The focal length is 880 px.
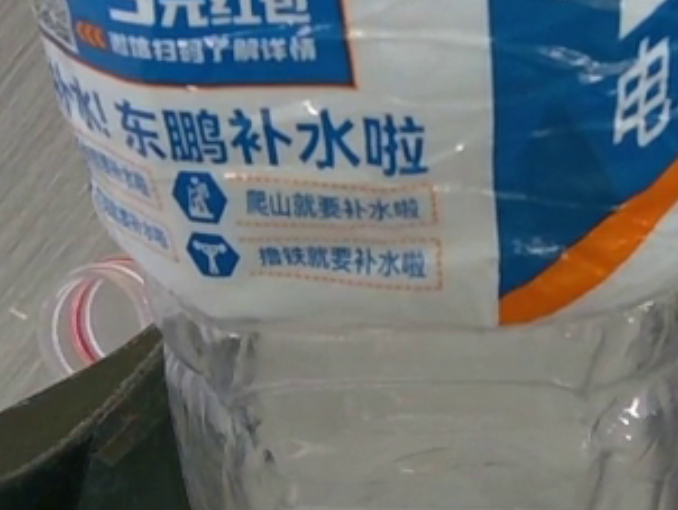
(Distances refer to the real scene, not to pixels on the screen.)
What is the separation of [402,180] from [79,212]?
16.82 inches

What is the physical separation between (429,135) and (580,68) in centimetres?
1.2

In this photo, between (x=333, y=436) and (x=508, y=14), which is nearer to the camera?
(x=508, y=14)

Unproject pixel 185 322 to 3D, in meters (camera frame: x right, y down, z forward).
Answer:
(-0.015, 0.007, 0.091)

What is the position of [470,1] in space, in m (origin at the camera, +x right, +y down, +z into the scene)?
(0.009, -0.017, 0.059)

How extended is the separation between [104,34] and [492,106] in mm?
29

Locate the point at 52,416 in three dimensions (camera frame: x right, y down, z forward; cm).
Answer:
(-2.8, 1.6, 9.5)

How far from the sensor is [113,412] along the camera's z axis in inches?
3.78

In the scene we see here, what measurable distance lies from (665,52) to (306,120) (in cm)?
2.7

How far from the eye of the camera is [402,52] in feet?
0.203

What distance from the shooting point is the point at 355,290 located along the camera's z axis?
0.076 metres

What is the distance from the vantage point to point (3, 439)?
0.090 metres

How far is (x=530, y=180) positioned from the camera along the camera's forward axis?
6.7 centimetres

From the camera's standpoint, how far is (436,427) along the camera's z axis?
0.293ft

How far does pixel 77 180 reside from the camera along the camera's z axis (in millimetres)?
472

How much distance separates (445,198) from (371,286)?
11 millimetres

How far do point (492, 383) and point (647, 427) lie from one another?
20 mm

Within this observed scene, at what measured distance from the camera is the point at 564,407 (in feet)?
0.286

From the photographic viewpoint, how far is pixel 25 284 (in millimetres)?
487

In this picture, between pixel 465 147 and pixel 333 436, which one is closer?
pixel 465 147
